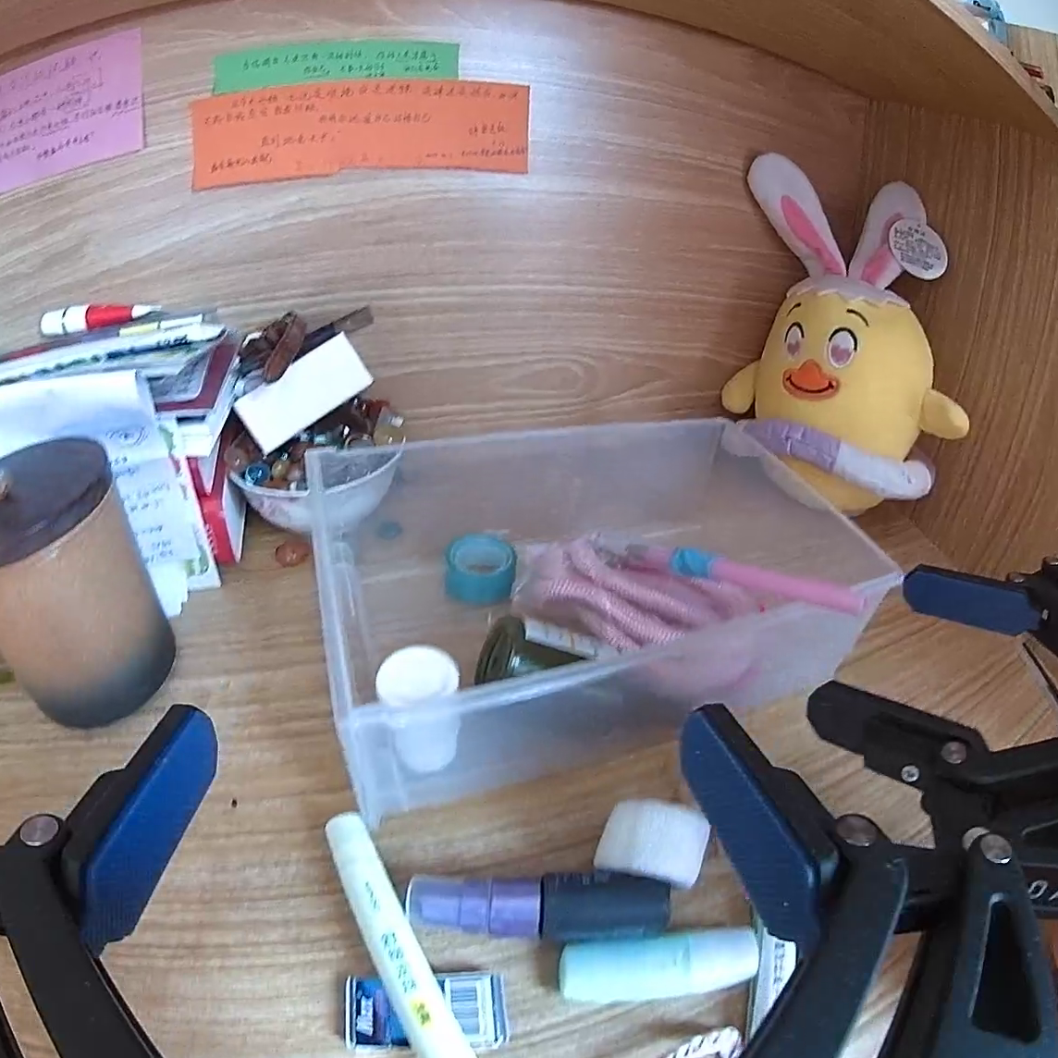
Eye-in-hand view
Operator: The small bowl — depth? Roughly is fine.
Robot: 12 inches
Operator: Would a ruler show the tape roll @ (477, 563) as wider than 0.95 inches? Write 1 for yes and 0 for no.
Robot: 1
